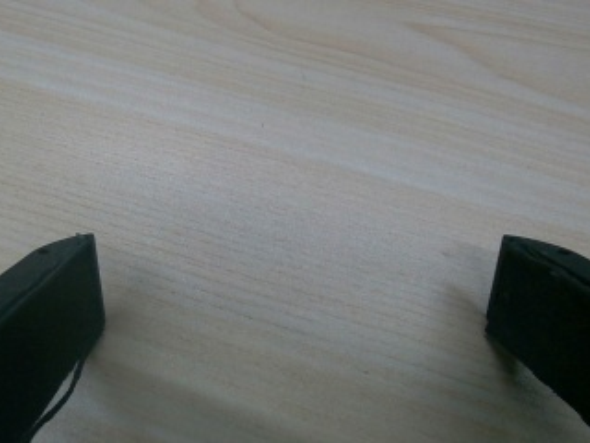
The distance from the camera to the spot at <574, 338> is 0.069 m.
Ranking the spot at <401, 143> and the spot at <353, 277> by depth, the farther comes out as the spot at <401, 143>.
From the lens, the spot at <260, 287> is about 0.102 m away.
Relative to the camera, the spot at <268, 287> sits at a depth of 0.102 m.
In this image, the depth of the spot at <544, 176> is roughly 0.125 m.
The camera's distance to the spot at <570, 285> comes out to 0.069 m.
